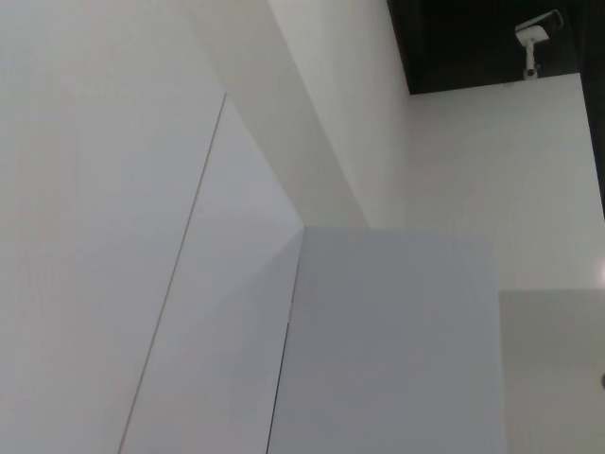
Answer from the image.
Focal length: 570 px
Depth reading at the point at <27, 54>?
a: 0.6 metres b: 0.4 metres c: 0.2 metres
a
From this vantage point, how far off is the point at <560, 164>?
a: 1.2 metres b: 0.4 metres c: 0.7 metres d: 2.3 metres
d
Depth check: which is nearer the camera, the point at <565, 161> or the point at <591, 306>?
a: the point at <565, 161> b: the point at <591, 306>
b
